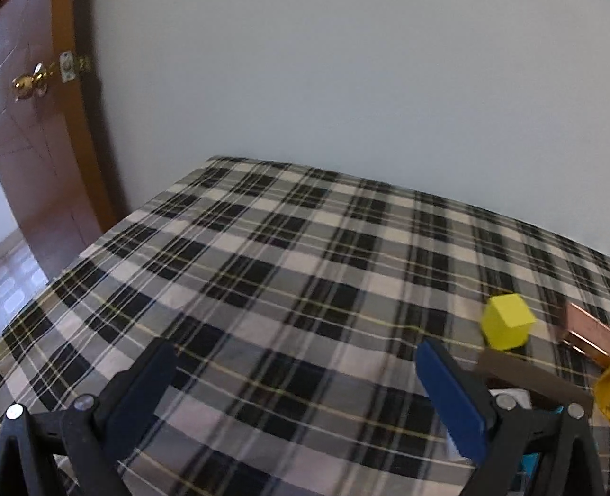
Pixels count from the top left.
- the surface at (379, 459) to the surface at (258, 259) straight line (millimeters): 171
- measured depth of the surface at (118, 361) (millimeters): 149
- measured depth of the surface at (295, 432) (millimeters): 126
- nearest pick (the surface at (258, 259), the surface at (379, 459)): surface at (379, 459)
- farther target (the surface at (518, 361), the surface at (114, 175)): surface at (114, 175)
- depth at the surface at (64, 155) (millimeters): 383
